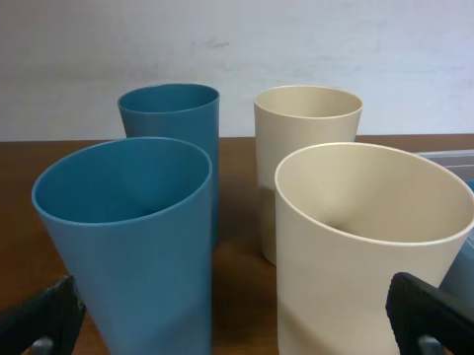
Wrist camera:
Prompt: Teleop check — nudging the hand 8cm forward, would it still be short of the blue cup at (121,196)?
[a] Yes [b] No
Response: a

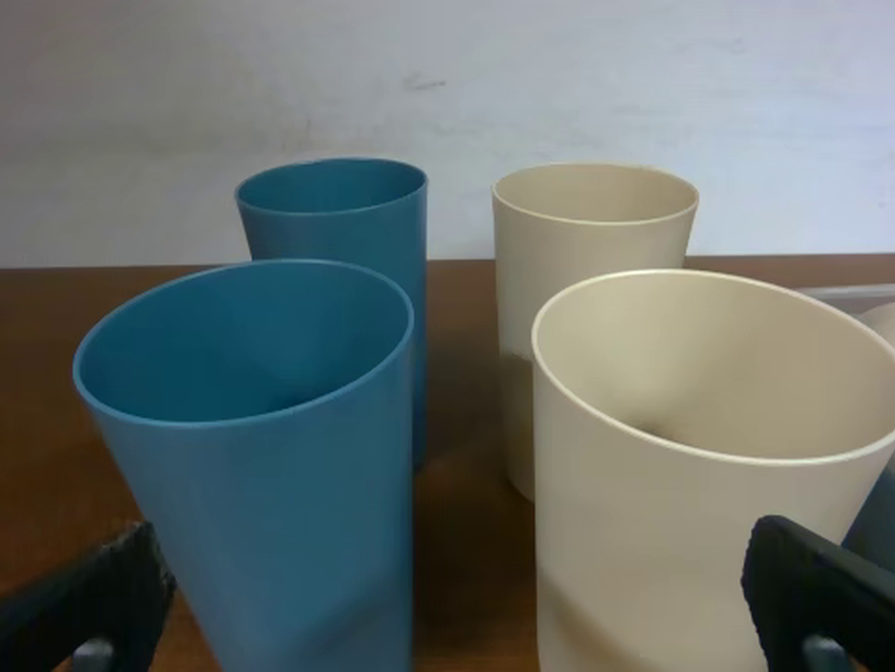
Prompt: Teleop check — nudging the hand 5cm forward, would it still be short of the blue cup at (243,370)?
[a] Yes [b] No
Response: a

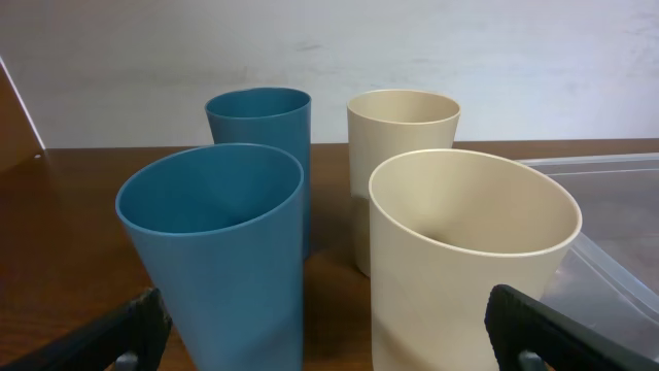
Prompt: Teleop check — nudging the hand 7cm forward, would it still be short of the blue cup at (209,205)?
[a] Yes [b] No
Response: a

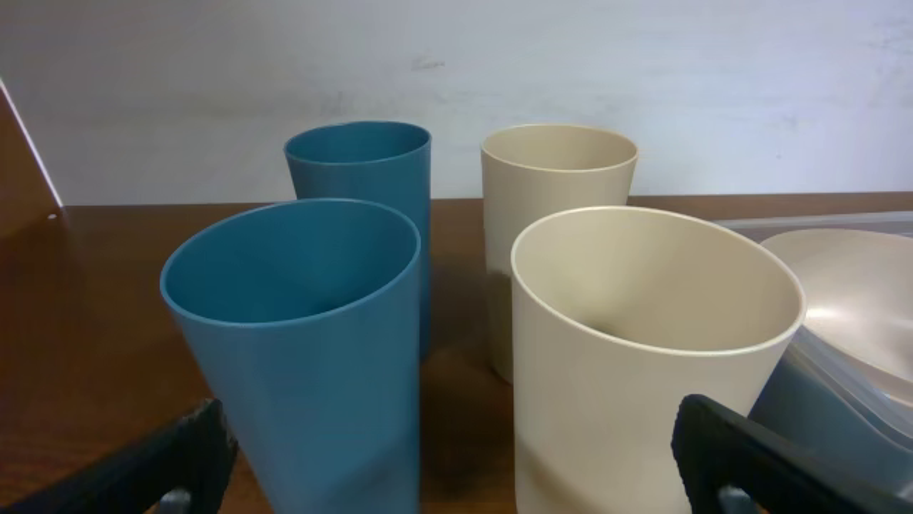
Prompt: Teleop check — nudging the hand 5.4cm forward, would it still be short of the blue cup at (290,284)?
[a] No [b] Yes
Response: b

